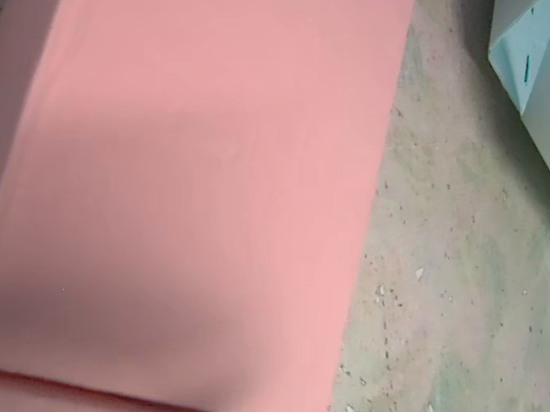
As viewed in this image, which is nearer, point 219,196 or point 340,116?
point 219,196

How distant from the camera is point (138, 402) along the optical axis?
0.335 feet

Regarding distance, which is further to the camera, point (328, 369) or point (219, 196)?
point (328, 369)

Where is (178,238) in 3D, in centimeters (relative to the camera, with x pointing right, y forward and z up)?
(-2.1, 11.1, -0.7)

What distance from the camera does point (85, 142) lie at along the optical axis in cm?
9.6

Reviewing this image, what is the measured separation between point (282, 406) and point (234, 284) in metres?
0.033

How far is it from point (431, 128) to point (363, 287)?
8.4 centimetres

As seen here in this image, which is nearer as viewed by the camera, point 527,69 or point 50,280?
point 50,280

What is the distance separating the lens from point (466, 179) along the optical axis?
0.967 feet

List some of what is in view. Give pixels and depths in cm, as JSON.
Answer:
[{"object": "pink paper box", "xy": [174, 135], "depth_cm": 11.1}]

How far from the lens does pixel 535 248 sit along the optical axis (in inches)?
14.06

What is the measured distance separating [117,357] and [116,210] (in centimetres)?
2.7

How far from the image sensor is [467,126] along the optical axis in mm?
295

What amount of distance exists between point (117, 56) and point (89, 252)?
0.037 meters

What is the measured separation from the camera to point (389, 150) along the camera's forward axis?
246 mm

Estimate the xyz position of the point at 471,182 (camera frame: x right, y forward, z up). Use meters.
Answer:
(0.097, 0.300, 0.010)

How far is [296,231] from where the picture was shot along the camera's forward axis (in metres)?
0.141

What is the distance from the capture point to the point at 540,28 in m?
0.265
